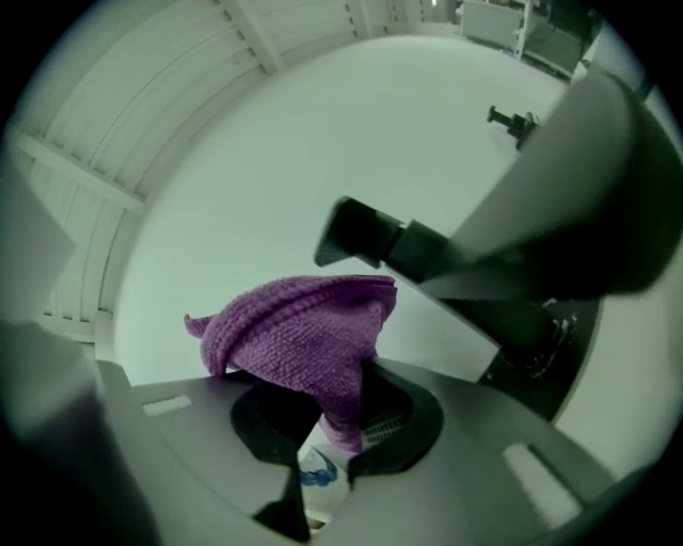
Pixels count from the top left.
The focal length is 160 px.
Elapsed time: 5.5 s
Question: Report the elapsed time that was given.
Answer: 5.5 seconds

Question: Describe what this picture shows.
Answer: A fisheye view from a gripper shows its dark fingers holding a purple cloth over a white surface, with other dark robotic-looking equipment to the right.

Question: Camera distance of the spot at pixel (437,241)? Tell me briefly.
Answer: Estimated at 9.8 centimetres.

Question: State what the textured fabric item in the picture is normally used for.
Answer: It is normally used for wiping or drying things.

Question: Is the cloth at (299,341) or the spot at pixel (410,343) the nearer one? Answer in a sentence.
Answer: I'd say the cloth at (299,341).

